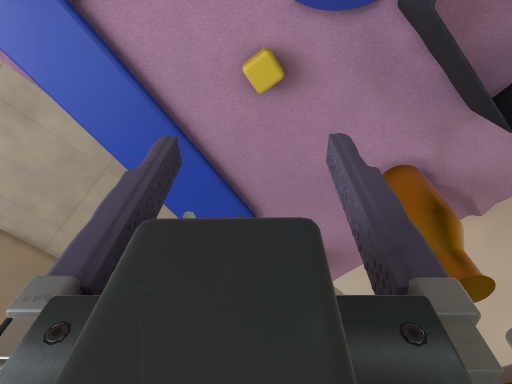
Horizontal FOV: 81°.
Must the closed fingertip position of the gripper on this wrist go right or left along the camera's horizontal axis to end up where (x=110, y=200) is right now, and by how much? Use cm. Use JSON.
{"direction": "left", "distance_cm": 5.3}

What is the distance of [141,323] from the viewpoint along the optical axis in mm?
35

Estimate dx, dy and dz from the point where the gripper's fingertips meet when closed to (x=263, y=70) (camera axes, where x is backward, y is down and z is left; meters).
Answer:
(-0.141, -0.100, -0.009)

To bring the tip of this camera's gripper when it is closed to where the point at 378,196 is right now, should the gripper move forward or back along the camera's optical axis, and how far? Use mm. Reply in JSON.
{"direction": "back", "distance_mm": 57}

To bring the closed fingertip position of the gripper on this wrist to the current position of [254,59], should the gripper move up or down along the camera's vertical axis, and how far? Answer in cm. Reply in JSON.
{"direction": "up", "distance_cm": 11.0}

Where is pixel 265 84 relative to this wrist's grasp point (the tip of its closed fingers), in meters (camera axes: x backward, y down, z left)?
(-0.149, -0.089, -0.012)

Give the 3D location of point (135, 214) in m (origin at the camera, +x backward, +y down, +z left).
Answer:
(-0.110, 0.008, 0.044)

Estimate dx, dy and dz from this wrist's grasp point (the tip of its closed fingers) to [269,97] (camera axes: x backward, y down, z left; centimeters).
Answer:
(-18.2, -8.5, -1.7)

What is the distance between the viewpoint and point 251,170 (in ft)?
1.325

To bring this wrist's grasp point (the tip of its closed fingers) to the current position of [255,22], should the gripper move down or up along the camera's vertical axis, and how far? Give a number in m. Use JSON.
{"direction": "up", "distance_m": 0.149}

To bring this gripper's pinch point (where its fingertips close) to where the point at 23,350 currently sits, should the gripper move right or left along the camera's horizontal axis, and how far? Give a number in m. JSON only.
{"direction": "left", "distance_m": 0.041}

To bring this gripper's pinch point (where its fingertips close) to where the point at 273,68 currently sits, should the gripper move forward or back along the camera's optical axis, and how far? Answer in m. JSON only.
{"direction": "forward", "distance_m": 0.140}

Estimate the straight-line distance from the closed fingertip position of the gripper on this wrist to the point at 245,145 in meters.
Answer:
0.220

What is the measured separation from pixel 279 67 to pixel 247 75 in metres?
0.034

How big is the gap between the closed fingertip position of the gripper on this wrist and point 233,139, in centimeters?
21.8

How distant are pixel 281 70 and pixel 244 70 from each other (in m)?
0.038

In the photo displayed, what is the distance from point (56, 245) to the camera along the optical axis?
4.885ft

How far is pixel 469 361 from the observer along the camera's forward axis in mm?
62

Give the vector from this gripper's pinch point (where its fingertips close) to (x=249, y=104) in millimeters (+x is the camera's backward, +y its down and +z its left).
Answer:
(-187, -79, 6)

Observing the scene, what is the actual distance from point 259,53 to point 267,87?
3.4cm
